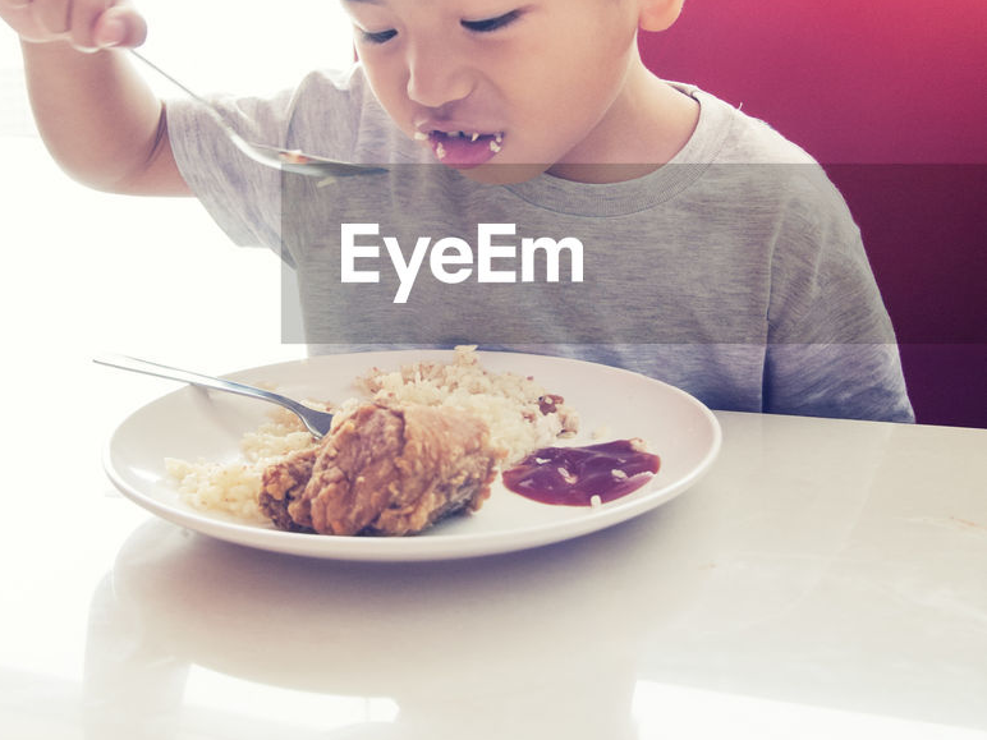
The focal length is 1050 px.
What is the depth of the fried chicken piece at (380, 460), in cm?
48.2
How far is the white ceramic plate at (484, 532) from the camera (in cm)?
60.1
